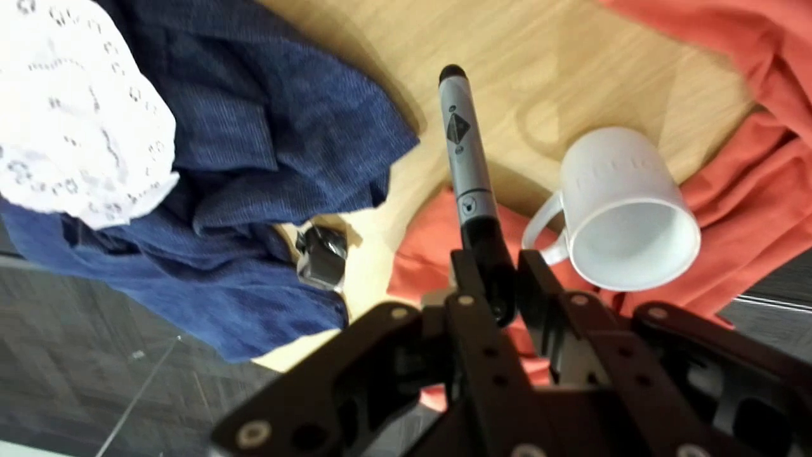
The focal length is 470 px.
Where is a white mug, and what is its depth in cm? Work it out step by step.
Position in the image: (615, 171)
Edge pixels: (559, 180), (699, 253)
Size in the image = sqrt((699 - 559)**2 + (253 - 180)**2) = 158 px
Actual size ~ 11.8 cm
Distance = focal length * actual size / size in the image = 470 * 11.8 / 158 = 35.1 cm
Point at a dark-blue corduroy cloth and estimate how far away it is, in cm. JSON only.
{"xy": [222, 134], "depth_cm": 43.8}
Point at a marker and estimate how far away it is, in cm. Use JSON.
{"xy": [467, 140], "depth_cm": 21.5}
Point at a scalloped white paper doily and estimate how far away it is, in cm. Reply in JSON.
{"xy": [83, 120], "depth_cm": 40.2}
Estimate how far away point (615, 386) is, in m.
0.09
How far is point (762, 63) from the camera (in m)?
0.35
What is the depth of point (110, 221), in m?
0.45
